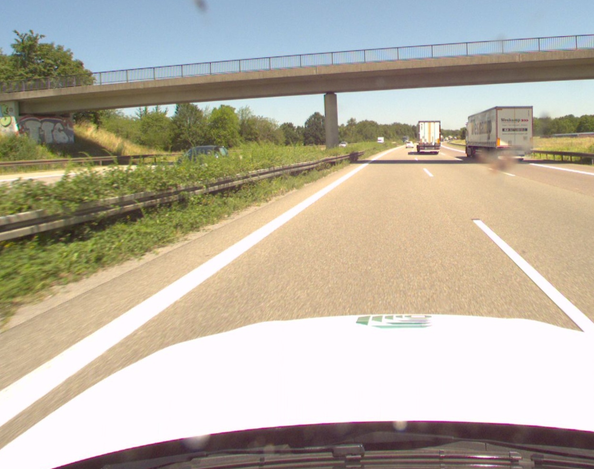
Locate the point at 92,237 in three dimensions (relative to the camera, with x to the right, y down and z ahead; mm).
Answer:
(-2973, -40, 7912)

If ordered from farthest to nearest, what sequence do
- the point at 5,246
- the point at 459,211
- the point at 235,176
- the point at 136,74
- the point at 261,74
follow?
the point at 136,74 → the point at 261,74 → the point at 235,176 → the point at 459,211 → the point at 5,246

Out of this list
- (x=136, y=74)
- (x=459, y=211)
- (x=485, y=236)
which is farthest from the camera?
(x=136, y=74)

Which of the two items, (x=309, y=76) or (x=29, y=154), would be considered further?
(x=29, y=154)

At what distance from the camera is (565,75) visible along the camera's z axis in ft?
91.8

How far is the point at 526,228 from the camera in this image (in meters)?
7.52

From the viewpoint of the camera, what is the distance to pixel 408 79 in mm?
31975

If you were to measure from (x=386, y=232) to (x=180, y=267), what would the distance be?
3232 mm

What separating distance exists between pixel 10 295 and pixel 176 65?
34.2 m

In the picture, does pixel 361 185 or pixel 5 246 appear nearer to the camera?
pixel 5 246

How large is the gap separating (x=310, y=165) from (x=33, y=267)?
1595cm

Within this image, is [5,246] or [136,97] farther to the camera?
[136,97]

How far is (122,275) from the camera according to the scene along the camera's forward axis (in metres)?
6.10

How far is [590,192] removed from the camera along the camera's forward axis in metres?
12.3

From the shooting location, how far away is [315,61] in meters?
32.2

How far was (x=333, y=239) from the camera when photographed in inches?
293

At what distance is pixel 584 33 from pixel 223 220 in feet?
91.4

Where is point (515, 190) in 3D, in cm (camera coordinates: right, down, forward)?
(679, -124, 1352)

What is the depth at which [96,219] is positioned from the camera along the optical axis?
26.6ft

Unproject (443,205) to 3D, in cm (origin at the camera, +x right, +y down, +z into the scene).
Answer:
(348, -63, 1068)

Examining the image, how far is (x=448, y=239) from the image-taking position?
707cm

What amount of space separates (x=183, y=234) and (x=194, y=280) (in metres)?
2.95

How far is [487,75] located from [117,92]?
29098 millimetres
